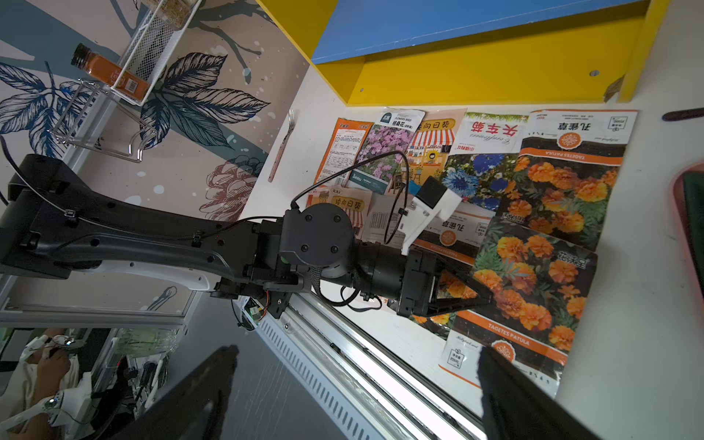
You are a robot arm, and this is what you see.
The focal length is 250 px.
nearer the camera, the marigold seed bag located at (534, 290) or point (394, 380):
The marigold seed bag located at (534, 290).
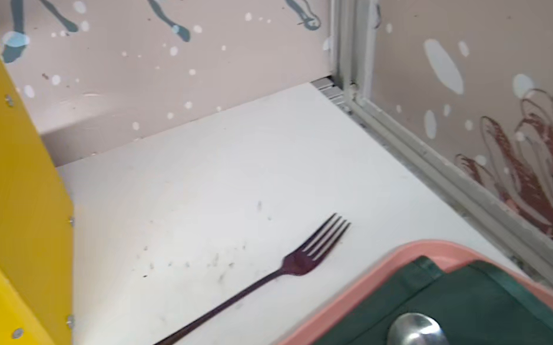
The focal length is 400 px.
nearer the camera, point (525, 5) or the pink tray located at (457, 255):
The pink tray located at (457, 255).
